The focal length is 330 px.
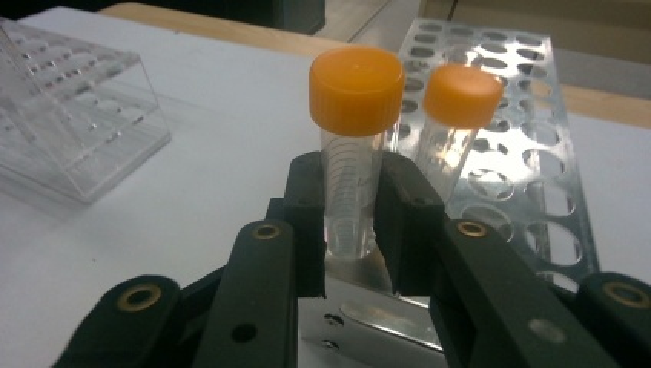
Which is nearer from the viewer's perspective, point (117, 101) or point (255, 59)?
point (117, 101)

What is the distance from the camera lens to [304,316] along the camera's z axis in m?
0.145

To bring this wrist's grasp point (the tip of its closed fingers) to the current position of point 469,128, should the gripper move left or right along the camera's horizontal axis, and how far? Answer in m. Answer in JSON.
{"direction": "right", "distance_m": 0.032}

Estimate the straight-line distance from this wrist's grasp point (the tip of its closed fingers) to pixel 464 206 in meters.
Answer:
0.051

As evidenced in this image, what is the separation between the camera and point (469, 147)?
105mm

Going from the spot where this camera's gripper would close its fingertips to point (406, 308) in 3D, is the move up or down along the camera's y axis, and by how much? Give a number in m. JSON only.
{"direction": "down", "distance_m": 0.034}

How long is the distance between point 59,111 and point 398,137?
191 mm

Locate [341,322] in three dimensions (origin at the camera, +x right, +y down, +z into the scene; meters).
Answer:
(0.007, 0.056, 0.135)

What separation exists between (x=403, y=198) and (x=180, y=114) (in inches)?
10.76

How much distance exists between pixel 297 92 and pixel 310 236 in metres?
0.268

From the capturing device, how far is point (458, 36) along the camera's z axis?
248 millimetres

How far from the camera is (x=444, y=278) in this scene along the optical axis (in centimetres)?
7.4

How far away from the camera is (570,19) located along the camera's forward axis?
3.777ft

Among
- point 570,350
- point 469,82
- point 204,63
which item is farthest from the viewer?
point 204,63

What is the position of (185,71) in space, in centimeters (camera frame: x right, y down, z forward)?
(-14.7, -11.8, 34.9)

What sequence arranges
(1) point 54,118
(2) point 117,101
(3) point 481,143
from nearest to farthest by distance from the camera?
(3) point 481,143, (1) point 54,118, (2) point 117,101

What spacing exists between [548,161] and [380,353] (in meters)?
0.115

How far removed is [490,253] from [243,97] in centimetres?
29.2

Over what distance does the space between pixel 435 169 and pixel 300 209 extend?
0.056 m

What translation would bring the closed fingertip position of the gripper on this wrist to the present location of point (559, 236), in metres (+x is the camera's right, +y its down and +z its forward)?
(0.079, 0.013, 0.011)

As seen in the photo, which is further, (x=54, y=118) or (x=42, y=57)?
(x=42, y=57)

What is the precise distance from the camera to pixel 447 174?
10.9 cm

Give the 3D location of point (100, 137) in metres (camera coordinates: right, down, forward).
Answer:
(-0.151, -0.031, 0.224)

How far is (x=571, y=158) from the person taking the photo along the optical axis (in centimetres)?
15.5

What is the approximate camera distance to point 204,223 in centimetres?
21.5

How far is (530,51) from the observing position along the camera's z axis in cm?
23.1

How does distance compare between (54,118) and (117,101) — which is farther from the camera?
(117,101)
